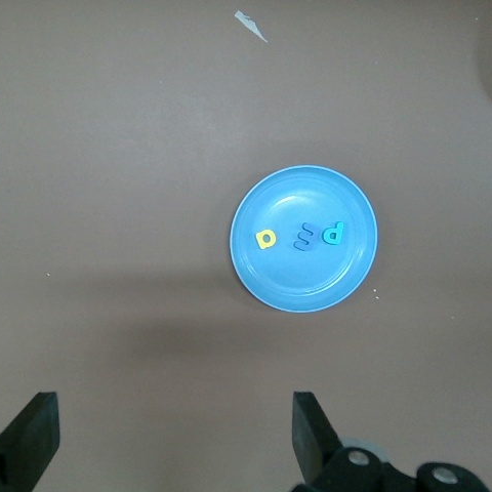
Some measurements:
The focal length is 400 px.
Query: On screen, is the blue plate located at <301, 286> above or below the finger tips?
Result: above
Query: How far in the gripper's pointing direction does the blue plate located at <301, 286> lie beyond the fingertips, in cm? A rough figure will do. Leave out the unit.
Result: 39
